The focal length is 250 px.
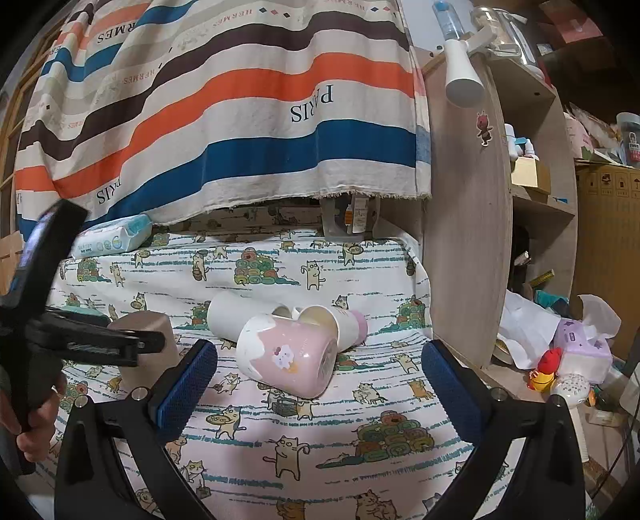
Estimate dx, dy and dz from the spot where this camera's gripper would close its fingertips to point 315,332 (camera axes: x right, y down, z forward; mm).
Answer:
(-5, 28, 120)

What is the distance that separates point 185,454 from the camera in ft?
0.488

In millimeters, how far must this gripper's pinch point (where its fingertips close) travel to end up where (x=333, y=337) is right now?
127

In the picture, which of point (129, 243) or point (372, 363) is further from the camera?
point (129, 243)

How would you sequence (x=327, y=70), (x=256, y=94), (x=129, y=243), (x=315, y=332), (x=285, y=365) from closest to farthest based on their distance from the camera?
1. (x=285, y=365)
2. (x=315, y=332)
3. (x=327, y=70)
4. (x=256, y=94)
5. (x=129, y=243)

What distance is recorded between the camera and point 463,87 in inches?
7.20

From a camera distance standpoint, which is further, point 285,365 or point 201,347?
point 285,365

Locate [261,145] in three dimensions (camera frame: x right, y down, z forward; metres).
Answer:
(-0.097, -0.205, 0.362)

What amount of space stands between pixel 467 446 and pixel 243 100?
1.799 feet

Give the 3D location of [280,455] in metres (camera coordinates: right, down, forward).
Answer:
(-0.035, 0.162, 0.167)

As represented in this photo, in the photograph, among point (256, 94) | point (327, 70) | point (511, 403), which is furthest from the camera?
point (256, 94)

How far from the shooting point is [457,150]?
0.298 meters

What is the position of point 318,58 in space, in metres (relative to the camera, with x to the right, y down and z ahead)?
(-0.003, -0.359, 0.303)

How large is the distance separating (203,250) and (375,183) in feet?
0.991

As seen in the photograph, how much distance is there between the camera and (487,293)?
27.1 cm

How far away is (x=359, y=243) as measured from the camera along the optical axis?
1.413 feet

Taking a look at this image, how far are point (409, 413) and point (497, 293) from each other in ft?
0.599

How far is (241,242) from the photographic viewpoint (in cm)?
44.4

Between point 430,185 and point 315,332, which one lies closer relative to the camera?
point 315,332

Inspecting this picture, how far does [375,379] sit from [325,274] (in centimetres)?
20.3

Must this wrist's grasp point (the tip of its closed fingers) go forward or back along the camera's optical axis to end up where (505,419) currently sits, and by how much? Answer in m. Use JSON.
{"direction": "back", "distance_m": 0.079}

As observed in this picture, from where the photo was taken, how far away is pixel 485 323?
0.901ft

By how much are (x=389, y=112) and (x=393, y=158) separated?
0.268 feet

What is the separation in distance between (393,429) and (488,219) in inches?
10.76

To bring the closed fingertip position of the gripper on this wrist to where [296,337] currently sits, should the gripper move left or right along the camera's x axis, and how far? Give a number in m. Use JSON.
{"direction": "left", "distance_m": 0.025}

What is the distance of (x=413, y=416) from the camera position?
212 mm

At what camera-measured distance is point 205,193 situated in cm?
35.9
